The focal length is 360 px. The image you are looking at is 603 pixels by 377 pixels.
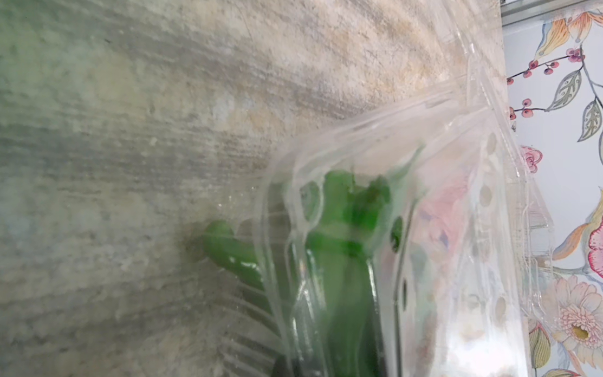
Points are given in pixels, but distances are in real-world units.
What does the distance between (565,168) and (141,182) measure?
2.397ft

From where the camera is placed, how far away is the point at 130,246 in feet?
0.36

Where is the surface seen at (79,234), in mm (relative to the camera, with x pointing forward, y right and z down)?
(99, -61, 11)

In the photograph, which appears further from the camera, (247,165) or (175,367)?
(247,165)

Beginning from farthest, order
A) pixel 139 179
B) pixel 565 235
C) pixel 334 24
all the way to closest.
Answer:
pixel 565 235 → pixel 334 24 → pixel 139 179

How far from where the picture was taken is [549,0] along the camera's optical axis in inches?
25.02

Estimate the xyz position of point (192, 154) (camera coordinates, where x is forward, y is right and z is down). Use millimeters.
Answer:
(128, -38, -12)

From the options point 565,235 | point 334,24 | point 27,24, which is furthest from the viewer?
point 565,235

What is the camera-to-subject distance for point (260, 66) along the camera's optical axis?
156mm

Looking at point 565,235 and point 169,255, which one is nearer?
point 169,255

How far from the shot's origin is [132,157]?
11.1cm

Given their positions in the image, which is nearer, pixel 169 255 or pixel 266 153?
pixel 169 255

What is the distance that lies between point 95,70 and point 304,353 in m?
0.10

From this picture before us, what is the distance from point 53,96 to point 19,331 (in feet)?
0.18

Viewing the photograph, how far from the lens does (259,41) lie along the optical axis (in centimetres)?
15.7

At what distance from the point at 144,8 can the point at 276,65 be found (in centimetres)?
6.3

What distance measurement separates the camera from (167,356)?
4.63 inches

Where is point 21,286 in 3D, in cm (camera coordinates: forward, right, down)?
(8.9, -6.8, 2.2)

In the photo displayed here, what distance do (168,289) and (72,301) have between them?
2.8 centimetres

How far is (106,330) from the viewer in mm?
104

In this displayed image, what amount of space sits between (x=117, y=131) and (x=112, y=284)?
0.137 feet

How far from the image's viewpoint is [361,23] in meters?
0.23

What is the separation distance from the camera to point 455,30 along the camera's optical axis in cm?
40.2
